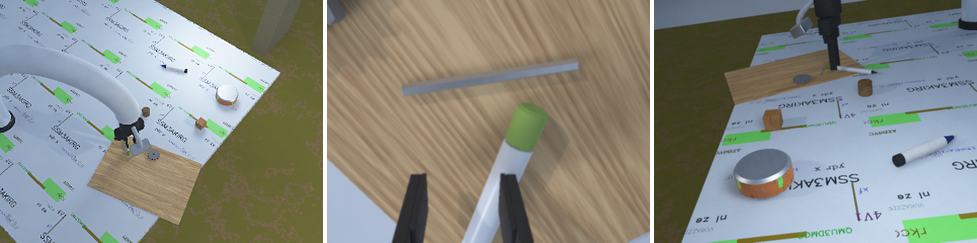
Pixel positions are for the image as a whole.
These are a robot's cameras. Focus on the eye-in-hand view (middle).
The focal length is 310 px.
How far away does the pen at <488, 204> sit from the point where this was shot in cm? Maybe 11.3 centimeters.
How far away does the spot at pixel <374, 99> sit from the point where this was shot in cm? Maybe 10.4 centimeters.
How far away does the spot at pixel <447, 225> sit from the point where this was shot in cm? Maybe 12.9 centimeters.
